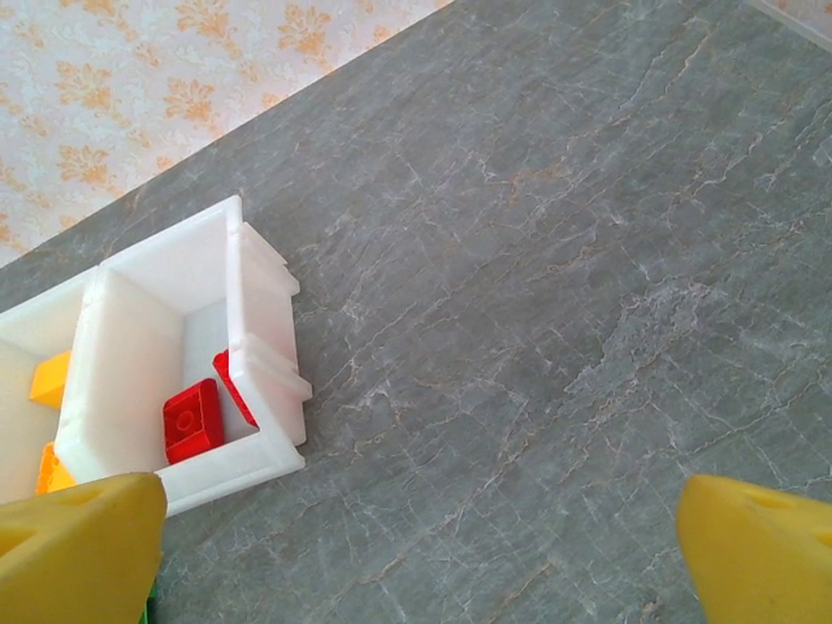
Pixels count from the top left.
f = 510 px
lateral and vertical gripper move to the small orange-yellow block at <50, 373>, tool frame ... 29 centimetres left; 15 centimetres down
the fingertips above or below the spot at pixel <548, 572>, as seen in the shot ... above
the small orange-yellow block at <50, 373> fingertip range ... 42 centimetres
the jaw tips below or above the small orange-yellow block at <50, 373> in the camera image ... below
